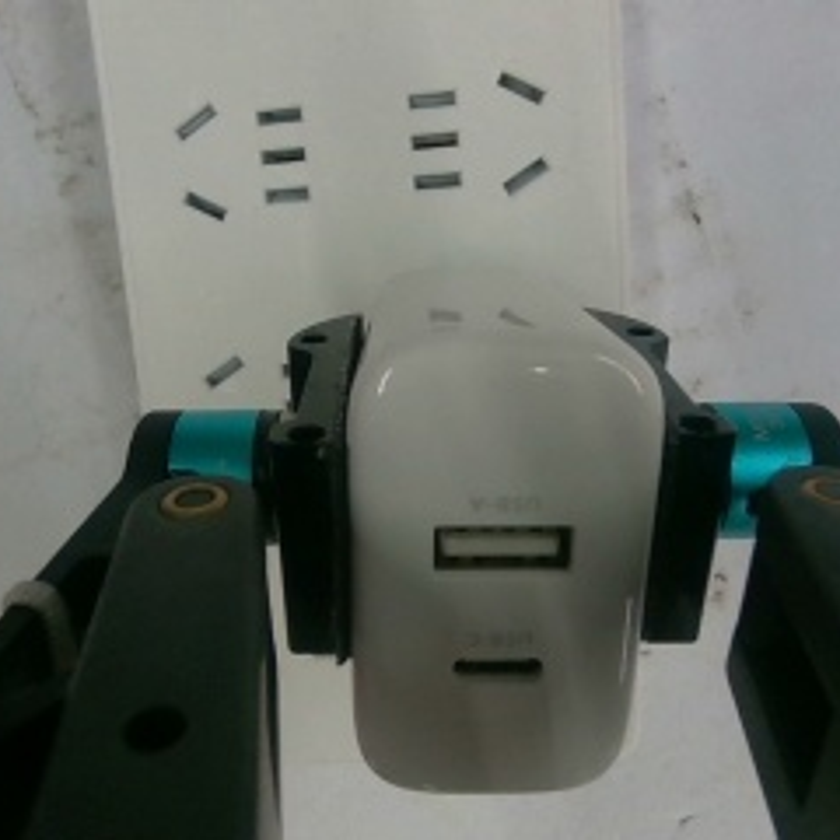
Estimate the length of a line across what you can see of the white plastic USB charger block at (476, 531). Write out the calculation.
Actual span ≈ 3.3 cm
Edge pixels: (355, 531), (649, 531)
Apparent span = 649 - 355 = 294 px
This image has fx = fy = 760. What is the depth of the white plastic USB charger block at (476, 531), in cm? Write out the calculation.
Distance from the camera = focal length * actual span / apparent span = 760 * 3.3 / 294 = 8.5 cm
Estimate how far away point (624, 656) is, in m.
0.09
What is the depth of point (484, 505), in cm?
8.3
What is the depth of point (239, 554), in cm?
6.9
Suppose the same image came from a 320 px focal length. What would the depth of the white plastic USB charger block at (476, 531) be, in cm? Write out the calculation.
Distance from the camera = focal length * actual span / apparent span = 320 * 3.3 / 294 = 3.6 cm
